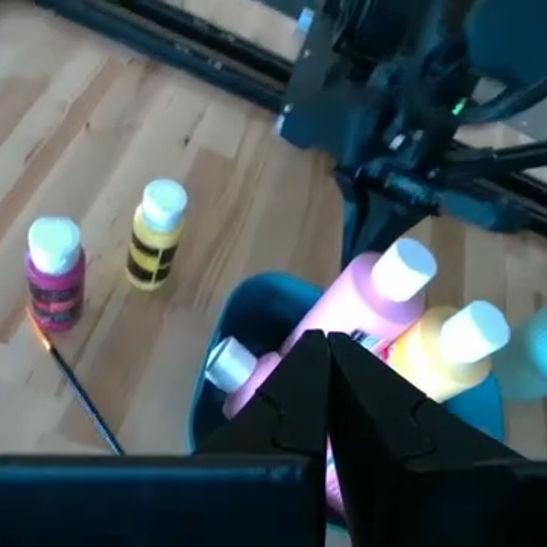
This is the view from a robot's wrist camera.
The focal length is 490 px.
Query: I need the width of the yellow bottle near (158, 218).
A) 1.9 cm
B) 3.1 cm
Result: B)
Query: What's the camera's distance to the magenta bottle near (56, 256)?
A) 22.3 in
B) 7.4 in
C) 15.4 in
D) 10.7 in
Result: D)
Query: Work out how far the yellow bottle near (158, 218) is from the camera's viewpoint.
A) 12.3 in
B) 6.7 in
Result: A)
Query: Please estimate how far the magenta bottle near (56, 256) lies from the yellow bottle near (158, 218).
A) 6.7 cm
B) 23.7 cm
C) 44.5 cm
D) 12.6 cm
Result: A)
